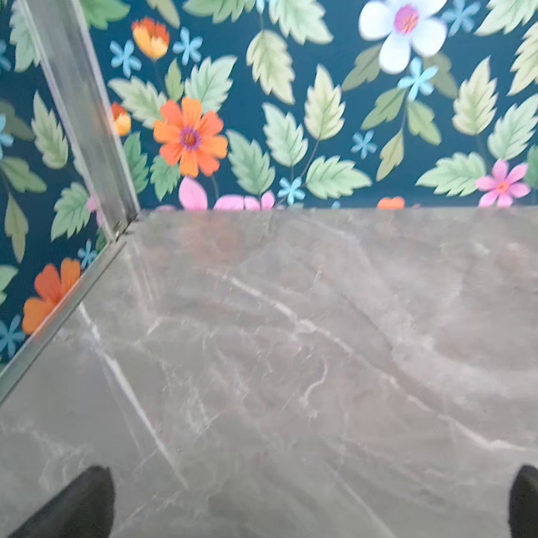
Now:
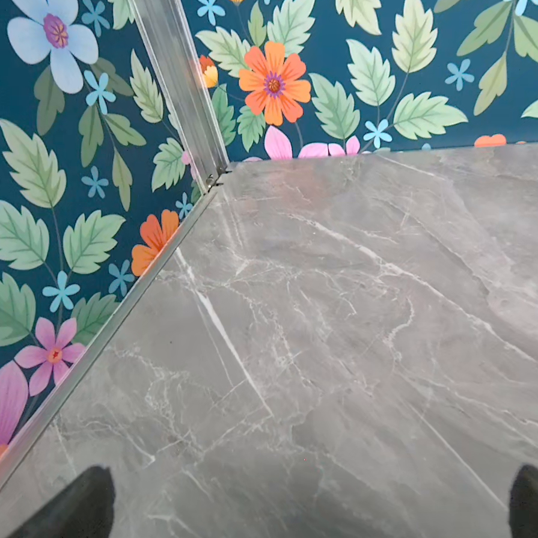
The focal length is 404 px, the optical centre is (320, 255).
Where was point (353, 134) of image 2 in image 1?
[268, 190]
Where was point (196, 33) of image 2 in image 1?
[109, 82]
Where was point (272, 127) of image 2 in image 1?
[187, 178]
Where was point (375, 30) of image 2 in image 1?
[289, 98]
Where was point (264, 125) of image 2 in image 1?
[178, 175]
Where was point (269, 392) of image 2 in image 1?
[183, 462]
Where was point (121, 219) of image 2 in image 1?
[12, 271]
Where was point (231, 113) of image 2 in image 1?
[144, 162]
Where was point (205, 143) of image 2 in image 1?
[114, 190]
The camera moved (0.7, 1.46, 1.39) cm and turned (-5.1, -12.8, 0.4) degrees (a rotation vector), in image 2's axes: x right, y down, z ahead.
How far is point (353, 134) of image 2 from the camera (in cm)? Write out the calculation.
Match in image 1: (268, 190)
Lens distortion: small, but non-square pixels can throw off triangulation
Estimated depth ≈ 48.0 cm
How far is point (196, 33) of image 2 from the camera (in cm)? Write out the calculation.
Match in image 1: (109, 82)
Lens distortion: small, but non-square pixels can throw off triangulation
Estimated depth ≈ 45.8 cm
